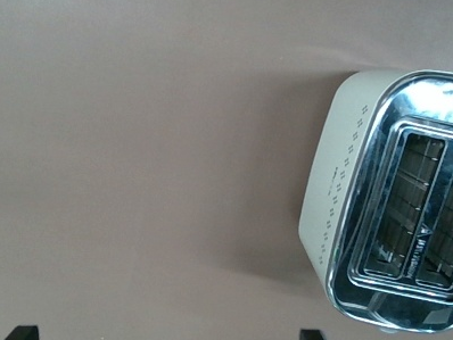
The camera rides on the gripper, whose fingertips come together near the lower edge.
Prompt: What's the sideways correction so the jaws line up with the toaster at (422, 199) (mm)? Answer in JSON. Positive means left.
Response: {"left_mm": -218}

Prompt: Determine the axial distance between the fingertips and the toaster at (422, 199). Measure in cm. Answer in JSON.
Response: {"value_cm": 24.4}

